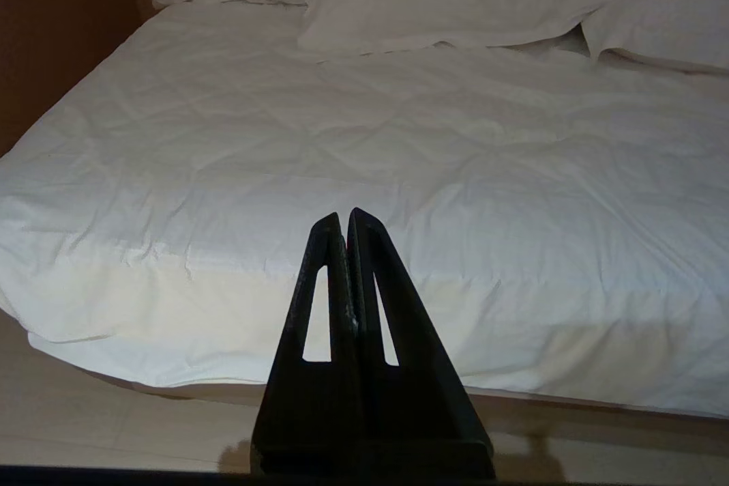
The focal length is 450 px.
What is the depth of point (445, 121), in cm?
75.1
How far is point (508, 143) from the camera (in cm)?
70.1
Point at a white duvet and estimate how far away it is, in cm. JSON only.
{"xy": [542, 166], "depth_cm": 65.2}
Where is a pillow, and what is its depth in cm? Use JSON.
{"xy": [357, 24], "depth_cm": 96.3}
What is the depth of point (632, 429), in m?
0.908
